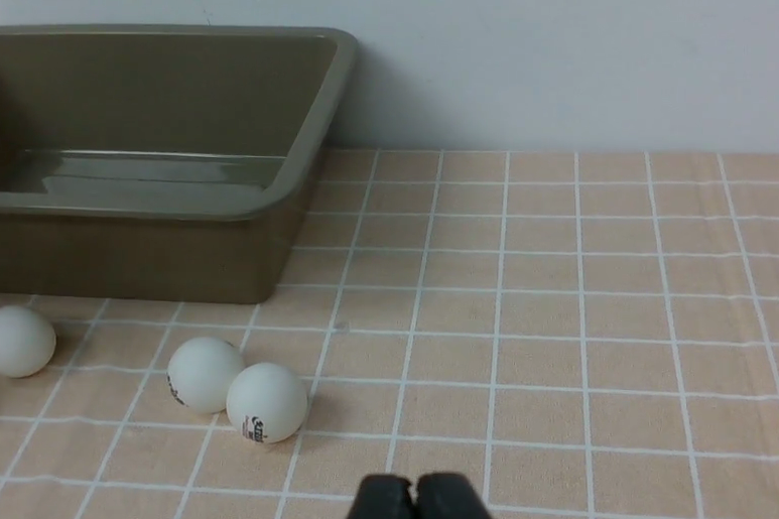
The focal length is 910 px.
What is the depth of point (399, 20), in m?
0.615
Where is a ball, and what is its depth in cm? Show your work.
Position in the image: (267, 402)
Opposite edges: (238, 374), (295, 431)
Span in the image = sqrt((295 - 238)^2 + (431 - 374)^2) = 81 px
Physical span ≈ 3.9 cm
Depth = focal length * physical span / span in the image = 910 * 3.9 / 81 = 43.8 cm
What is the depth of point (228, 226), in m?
0.487
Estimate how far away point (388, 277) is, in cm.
56.1
